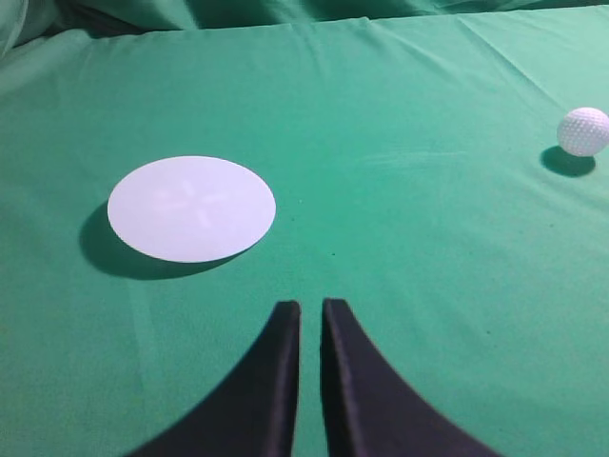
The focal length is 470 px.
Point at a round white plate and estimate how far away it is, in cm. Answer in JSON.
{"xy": [188, 208], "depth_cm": 33.8}
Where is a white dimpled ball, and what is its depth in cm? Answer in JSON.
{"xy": [584, 128], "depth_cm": 37.2}
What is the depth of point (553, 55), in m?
0.56
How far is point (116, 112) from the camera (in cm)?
46.0
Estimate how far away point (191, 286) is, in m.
0.29
